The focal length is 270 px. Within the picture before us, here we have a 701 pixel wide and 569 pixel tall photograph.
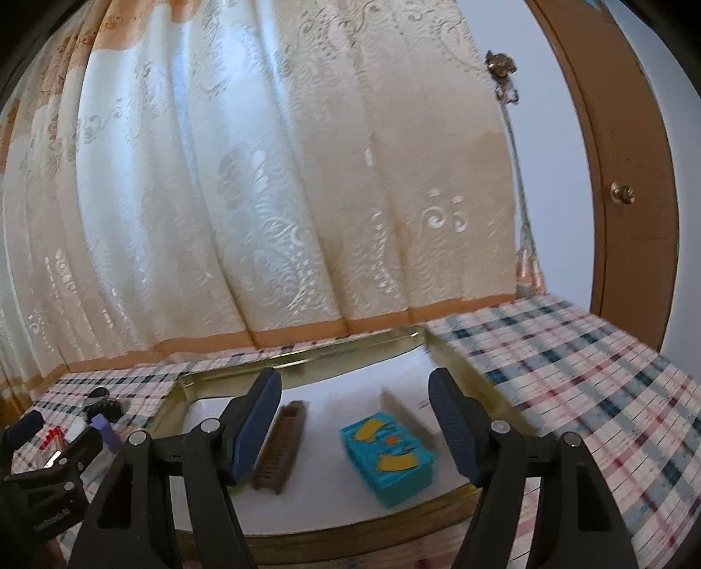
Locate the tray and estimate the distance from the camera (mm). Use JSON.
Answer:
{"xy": [309, 354], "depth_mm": 286}

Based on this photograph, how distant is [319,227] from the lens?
35.4cm

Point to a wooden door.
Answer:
[631,175]

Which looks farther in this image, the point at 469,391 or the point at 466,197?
the point at 466,197

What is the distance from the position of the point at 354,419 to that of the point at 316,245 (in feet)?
0.747

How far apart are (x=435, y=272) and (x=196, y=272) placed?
35.3 cm

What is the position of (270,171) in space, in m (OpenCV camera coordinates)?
(-0.107, -0.167, 0.306)

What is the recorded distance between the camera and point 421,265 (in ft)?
1.228

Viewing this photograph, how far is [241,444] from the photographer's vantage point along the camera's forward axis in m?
0.066

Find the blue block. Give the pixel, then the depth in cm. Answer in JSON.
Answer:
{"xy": [388, 455], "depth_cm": 15.1}

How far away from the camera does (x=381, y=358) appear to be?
0.979ft

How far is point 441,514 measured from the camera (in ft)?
0.344

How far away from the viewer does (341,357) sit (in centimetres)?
29.1

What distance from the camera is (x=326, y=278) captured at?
0.373 meters

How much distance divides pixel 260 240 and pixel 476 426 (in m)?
0.337

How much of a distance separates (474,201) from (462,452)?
36.0 cm

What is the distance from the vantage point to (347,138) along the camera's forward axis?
30.7 cm

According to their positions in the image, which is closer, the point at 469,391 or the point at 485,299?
the point at 469,391

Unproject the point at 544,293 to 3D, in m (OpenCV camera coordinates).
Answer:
(0.361, -0.016, 0.417)

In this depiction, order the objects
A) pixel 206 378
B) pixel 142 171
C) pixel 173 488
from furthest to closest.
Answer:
pixel 142 171, pixel 206 378, pixel 173 488
